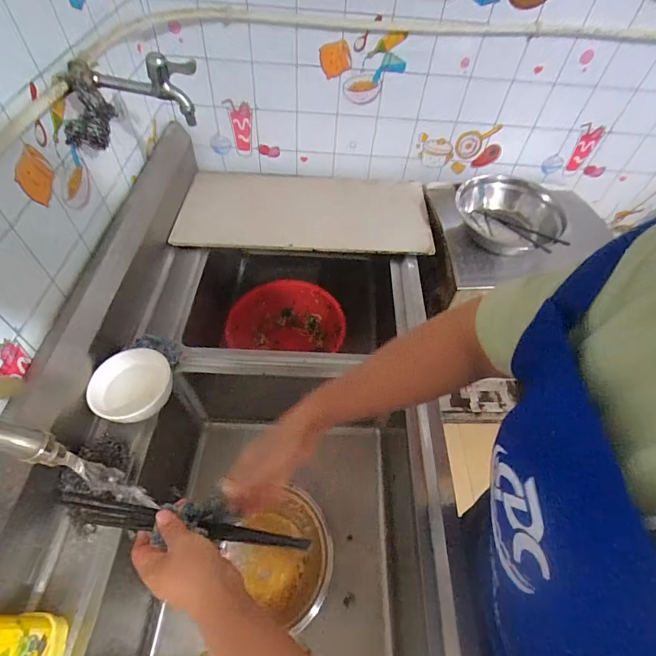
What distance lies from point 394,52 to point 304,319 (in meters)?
0.63

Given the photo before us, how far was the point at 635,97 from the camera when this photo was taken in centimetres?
85.4

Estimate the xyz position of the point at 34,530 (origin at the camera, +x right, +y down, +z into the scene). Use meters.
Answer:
(-0.385, 0.266, 0.502)

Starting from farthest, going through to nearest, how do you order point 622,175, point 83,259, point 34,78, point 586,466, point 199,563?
point 622,175
point 83,259
point 34,78
point 199,563
point 586,466

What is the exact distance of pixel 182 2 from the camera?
29.76 inches

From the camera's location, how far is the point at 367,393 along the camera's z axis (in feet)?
1.40

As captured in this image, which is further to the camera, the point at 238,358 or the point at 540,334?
the point at 238,358

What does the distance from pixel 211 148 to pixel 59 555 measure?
906 mm

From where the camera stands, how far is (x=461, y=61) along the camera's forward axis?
80.0 cm

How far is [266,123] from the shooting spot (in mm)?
956

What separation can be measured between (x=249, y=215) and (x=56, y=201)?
0.56 m

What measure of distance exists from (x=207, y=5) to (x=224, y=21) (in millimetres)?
39

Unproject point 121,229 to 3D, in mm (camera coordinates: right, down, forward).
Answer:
(-406, -194, 754)

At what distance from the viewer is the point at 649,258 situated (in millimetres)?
234

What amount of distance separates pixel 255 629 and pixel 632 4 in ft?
3.68

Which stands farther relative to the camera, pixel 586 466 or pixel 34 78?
pixel 34 78

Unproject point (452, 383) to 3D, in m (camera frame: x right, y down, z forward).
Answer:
(0.138, 0.061, 0.422)

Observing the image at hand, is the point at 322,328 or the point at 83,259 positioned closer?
the point at 83,259

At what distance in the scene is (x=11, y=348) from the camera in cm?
49.3

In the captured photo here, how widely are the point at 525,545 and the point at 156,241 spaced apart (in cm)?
84.1

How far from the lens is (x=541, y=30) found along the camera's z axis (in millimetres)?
750

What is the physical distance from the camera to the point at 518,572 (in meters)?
0.25

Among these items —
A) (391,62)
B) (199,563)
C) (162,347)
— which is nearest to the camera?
(199,563)
